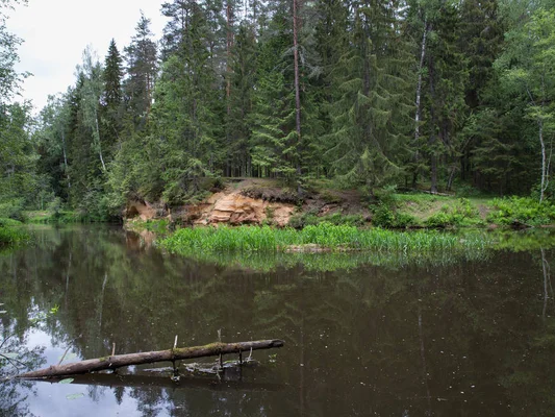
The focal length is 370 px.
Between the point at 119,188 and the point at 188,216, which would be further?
the point at 119,188

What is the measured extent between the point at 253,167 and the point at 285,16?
1403cm

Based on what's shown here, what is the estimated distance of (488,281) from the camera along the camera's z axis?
33.9 feet

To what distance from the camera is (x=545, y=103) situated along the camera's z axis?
25.4 metres

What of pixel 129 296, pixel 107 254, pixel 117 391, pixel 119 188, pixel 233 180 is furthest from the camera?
pixel 119 188

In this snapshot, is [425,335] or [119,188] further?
[119,188]

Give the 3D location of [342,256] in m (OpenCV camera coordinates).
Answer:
(2.68, 2.01, 15.53)

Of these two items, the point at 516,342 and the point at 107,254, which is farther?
the point at 107,254

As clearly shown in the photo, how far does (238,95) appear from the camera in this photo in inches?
1139

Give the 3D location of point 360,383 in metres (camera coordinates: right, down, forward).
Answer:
(1.12, 2.35, 5.05)

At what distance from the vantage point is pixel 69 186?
50.2 m

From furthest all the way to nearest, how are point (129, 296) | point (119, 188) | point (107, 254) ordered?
1. point (119, 188)
2. point (107, 254)
3. point (129, 296)

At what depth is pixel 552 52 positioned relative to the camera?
2290 centimetres

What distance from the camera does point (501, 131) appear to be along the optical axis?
2749 cm

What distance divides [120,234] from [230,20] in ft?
68.7

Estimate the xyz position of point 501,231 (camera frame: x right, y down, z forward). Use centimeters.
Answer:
(1329, 139, 2212)

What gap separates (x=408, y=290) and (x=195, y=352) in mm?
6400

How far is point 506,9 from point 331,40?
1446 cm

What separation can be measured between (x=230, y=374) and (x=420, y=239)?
12.9 metres

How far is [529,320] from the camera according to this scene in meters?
7.19

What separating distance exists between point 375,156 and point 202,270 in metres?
13.9

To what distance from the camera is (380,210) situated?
77.6ft

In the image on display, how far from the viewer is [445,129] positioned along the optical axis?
27085mm
